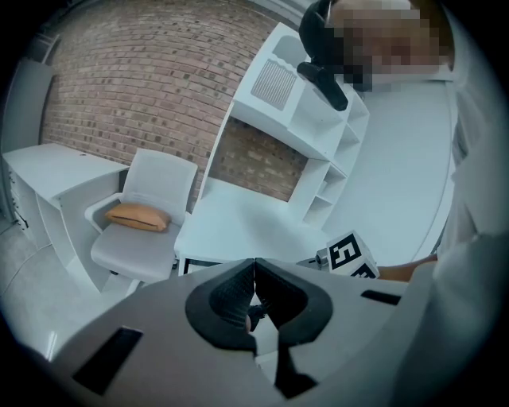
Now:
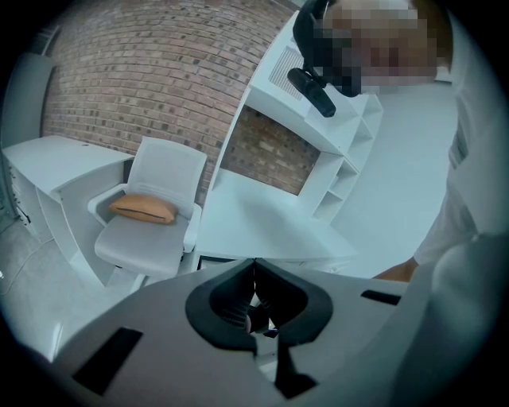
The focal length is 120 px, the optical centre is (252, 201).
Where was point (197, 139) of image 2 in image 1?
[188, 150]
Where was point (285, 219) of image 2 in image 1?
[273, 224]
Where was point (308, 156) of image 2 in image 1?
[297, 163]
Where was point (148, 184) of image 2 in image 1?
[142, 193]
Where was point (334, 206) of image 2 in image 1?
[324, 211]
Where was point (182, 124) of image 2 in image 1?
[174, 136]
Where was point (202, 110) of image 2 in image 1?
[192, 122]
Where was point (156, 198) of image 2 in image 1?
[149, 207]
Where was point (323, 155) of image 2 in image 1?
[310, 161]
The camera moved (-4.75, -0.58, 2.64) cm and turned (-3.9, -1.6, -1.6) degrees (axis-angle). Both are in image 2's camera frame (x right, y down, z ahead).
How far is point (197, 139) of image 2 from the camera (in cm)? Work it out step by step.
Match in image 1: (188, 150)
Lens distortion: too large to triangulate
Depth by eye ≈ 67.6 cm
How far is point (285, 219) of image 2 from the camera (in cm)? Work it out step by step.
Match in image 1: (273, 224)
Lens distortion: small
With the camera's turn undone = (273, 224) rotated by (3.9, 1.6, 1.6) degrees = (276, 216)
Shift in x = 276 − 285 = -9 px, too small to triangulate
Depth by eye ≈ 63.2 cm
